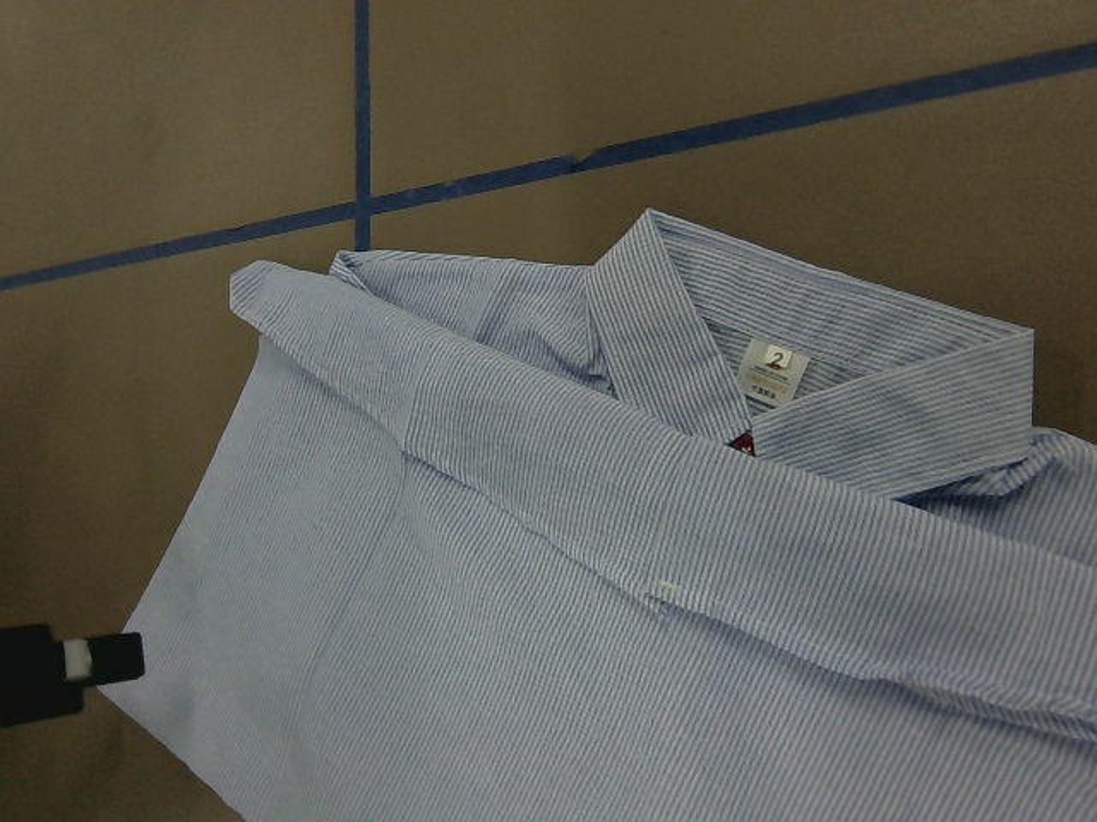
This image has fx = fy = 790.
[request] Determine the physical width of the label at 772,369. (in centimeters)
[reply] 2.4 cm
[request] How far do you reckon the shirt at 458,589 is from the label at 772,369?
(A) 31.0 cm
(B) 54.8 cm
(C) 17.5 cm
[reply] C
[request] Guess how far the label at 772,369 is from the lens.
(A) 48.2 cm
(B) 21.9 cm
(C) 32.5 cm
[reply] C
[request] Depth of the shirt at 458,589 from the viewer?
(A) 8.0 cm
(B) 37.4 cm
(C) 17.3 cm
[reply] B
